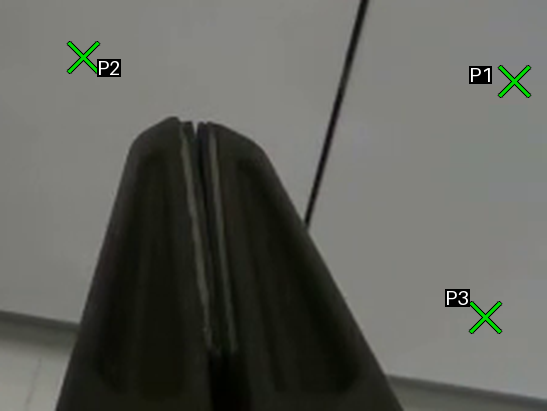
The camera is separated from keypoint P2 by 46.3 cm.
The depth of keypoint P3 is 64.8 cm.
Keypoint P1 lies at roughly 47.5 cm from the camera.
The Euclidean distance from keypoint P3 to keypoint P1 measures 23.3 cm.
